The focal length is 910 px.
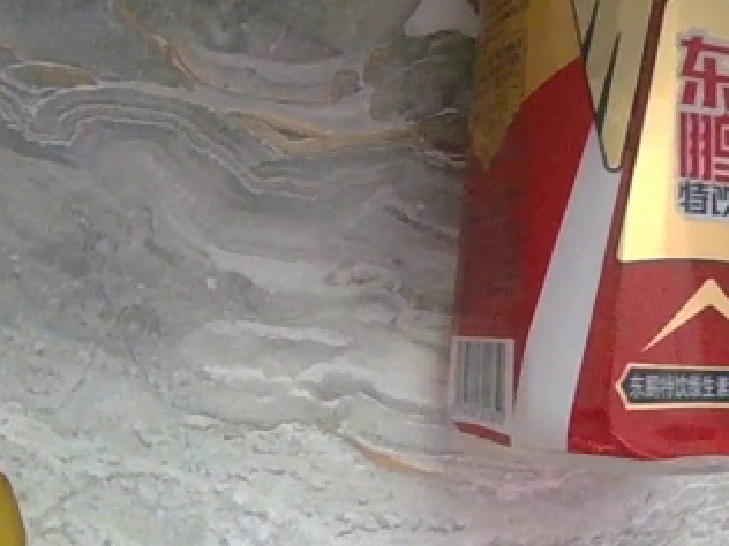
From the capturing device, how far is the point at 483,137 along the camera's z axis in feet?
0.65

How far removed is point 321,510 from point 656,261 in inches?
3.87

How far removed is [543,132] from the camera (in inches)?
6.94

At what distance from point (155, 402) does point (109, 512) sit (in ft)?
0.08

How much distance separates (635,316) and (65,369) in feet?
0.39

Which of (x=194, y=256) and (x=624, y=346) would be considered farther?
(x=194, y=256)

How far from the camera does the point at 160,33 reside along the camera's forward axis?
0.21 m

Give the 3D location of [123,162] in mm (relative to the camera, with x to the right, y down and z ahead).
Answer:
(-53, -25, 206)

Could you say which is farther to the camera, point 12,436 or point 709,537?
point 709,537

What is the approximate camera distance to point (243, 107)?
213mm

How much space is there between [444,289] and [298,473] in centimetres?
5.5

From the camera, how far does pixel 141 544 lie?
0.20 metres

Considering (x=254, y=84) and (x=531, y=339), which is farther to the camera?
(x=254, y=84)

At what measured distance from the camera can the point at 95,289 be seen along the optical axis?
20.4cm

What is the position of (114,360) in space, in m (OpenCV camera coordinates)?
(-0.053, 0.018, 0.205)

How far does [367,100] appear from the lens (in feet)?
0.72

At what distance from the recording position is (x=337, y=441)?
21.7 centimetres

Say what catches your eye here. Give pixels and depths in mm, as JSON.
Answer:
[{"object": "red label", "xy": [633, 86], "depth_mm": 168}]
